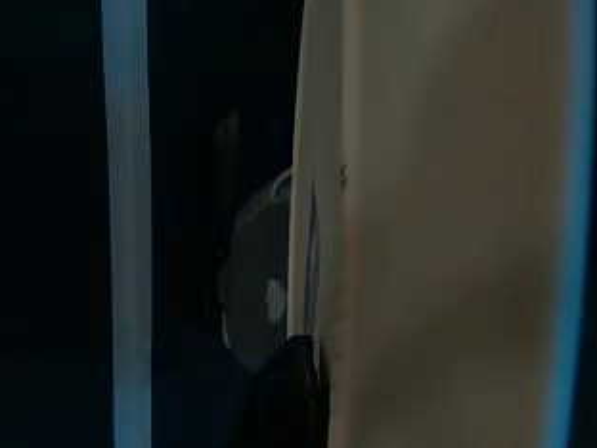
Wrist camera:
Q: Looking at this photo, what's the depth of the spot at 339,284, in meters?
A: 0.080 m
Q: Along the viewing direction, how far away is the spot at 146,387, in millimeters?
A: 582 mm
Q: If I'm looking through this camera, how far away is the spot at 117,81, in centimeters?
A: 56.9 cm
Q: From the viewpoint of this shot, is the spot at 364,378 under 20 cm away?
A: yes
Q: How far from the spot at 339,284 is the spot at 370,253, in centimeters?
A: 0.7 cm
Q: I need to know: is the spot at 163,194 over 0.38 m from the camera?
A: yes
